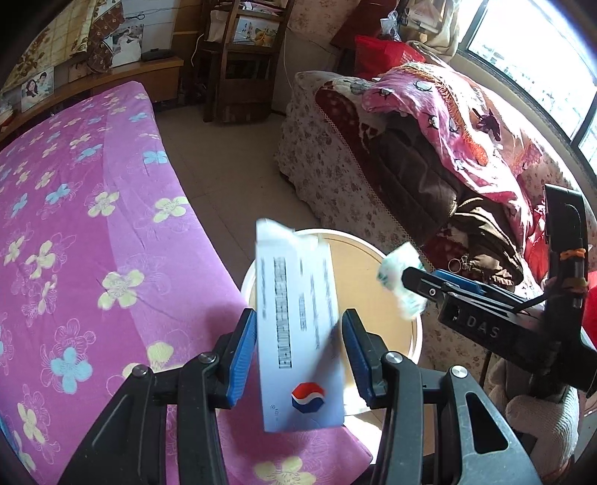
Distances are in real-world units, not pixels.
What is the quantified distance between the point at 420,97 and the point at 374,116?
0.139 metres

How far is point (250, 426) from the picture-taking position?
4.56 inches

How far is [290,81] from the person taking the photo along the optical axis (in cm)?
116.4

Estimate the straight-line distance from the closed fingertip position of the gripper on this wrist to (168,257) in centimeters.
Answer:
11.5

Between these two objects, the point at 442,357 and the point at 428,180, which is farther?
the point at 442,357

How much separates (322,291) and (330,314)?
0.042 feet

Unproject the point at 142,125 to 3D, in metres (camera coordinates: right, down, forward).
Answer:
(-0.251, -0.211, 0.262)

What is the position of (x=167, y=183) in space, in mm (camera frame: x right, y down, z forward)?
(-139, -78, 208)

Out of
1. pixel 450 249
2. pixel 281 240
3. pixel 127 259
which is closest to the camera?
pixel 281 240

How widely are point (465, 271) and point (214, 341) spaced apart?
1.688ft

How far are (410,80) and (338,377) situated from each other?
2.103 feet

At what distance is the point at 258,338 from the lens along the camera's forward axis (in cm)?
10.8

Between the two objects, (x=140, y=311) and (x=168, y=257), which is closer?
(x=140, y=311)

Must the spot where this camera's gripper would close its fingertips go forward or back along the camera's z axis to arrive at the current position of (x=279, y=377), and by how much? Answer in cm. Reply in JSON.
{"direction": "back", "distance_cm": 3.5}

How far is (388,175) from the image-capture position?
0.483 m

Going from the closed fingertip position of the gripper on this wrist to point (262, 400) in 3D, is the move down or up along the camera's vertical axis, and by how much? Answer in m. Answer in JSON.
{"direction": "down", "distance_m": 0.031}

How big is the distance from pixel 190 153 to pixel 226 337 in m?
1.089

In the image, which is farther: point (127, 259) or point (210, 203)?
point (210, 203)

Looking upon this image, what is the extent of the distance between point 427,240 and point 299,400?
19.54 inches

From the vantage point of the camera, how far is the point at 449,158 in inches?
16.94

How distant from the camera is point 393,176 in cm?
47.6

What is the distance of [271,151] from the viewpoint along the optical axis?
1.086m

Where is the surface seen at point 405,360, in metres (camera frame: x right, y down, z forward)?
(0.040, 0.039, 0.073)

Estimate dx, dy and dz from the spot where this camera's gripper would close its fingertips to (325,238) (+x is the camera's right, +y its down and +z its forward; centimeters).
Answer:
(4.3, -6.3, 22.2)

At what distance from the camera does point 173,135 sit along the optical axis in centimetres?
97.8

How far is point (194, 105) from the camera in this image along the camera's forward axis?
4.070ft

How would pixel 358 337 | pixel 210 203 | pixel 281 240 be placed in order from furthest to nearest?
pixel 210 203 → pixel 281 240 → pixel 358 337
